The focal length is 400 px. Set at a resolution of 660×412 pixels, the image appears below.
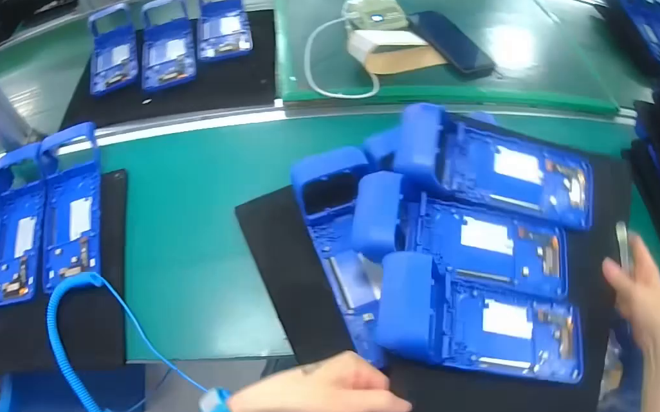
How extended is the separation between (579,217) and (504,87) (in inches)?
10.72

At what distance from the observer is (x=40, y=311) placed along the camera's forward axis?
366 millimetres

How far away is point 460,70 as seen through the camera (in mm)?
545

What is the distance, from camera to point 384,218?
1.090 ft

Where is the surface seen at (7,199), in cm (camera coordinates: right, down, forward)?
(-44.6, -2.5, 41.9)

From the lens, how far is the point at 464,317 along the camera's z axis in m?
0.325

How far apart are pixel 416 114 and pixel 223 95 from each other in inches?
11.58

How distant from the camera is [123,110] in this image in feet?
1.705

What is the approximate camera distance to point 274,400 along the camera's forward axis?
0.841 feet

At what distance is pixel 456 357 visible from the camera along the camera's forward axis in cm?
29.7

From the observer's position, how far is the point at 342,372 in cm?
27.6

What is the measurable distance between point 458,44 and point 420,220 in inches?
13.57

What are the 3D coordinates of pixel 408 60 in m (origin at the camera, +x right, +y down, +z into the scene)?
(0.121, -0.221, 0.562)

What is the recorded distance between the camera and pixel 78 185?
17.24 inches

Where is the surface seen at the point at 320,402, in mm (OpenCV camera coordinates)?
(-5, 134, 248)
